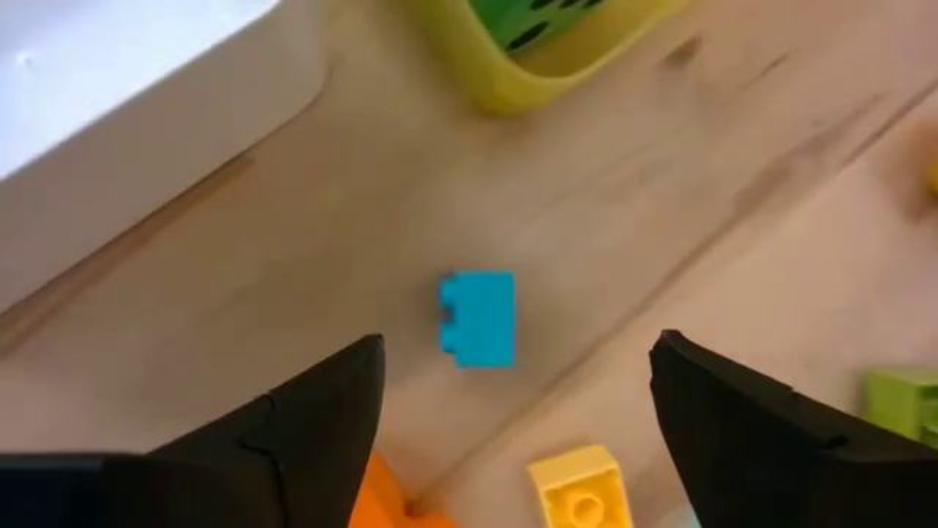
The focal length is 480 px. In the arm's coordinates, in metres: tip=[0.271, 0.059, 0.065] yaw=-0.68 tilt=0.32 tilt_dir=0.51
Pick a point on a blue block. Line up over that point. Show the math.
Blue block: at (479, 317)
Going straight down, the gripper lands at: (486, 318)
Offset right in the picture ≈ -0.002 m
Offset up in the picture ≈ 0.001 m
Picture right, in the arm's axes = (cos(yaw), sin(yaw)) = (cos(-0.68), sin(-0.68)) = (0.778, -0.629)
Picture up, in the arm's axes = (-sin(yaw), cos(yaw)) = (0.629, 0.778)
Move = offset right × picture right + offset up × picture up = -0.002 × (0.778, -0.629) + 0.001 × (0.629, 0.778) = (-0.001, 0.002) m
Target = tip + move = (0.271, 0.059) + (-0.001, 0.002) = (0.270, 0.061) m
Distance to move = √((-0.001)² + 0.002²) = 0.002 m
Already lined up (within 0.02 m)? 0.002 < 0.02, so yes
